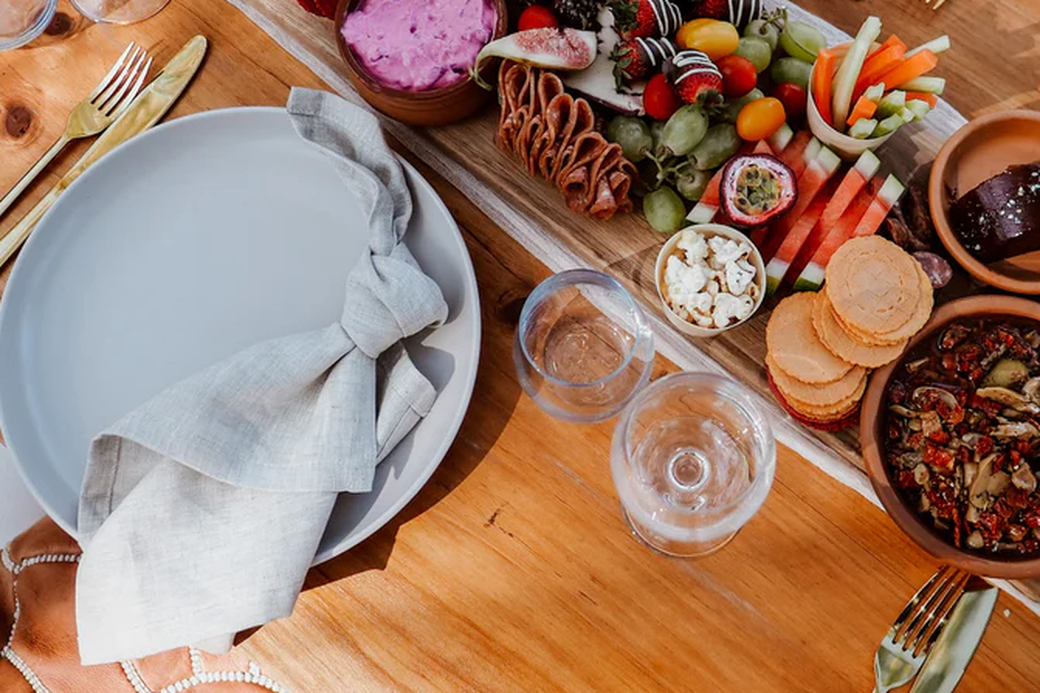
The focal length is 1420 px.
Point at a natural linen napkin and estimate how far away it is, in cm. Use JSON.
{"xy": [256, 441], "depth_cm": 76.4}
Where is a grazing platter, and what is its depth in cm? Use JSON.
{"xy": [603, 67], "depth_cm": 78.7}
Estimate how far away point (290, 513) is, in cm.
74.8
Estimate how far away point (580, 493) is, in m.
0.796
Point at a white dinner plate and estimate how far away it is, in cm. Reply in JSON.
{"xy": [210, 296], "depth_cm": 83.3}
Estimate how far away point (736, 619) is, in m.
0.774
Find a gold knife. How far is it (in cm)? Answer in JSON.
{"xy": [99, 149], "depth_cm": 86.3}
